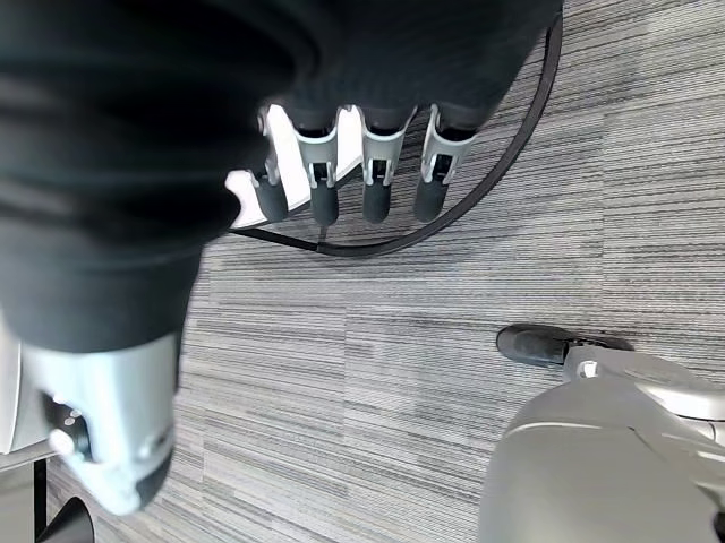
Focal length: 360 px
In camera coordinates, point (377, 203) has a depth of 20.3 cm.
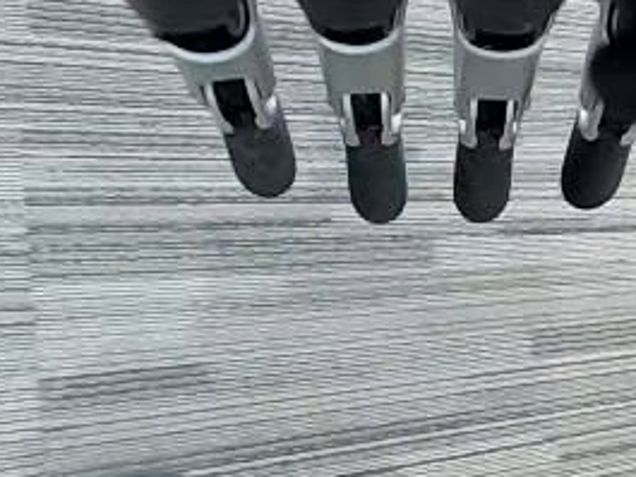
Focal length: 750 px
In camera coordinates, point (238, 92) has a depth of 14.7 cm.
